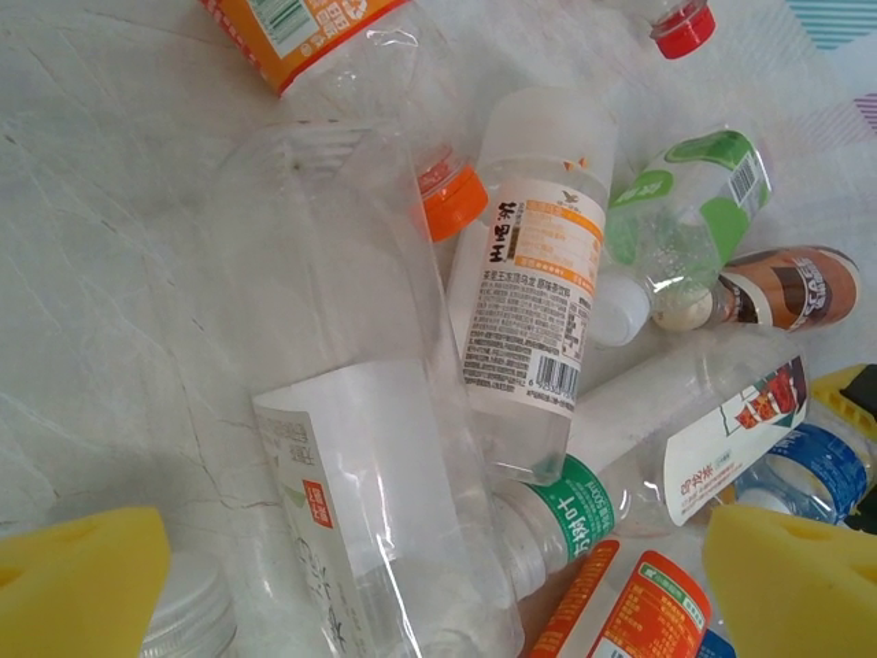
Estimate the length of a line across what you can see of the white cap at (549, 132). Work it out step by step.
True size: about 5.3 cm
Edge pixels: (490, 120), (615, 146)
Apparent size = sqrt((615 - 490)^2 + (146 - 120)^2) = 128 px
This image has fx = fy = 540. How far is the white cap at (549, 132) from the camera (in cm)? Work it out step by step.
Depth = focal length * true size / apparent size = 540 * 5.3 / 128 = 22.4 cm
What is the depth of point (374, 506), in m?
0.149
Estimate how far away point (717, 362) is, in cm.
26.6
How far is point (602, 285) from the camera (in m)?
0.249
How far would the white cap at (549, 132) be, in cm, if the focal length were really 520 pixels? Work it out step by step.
Depth = focal length * true size / apparent size = 520 * 5.3 / 128 = 21.5 cm
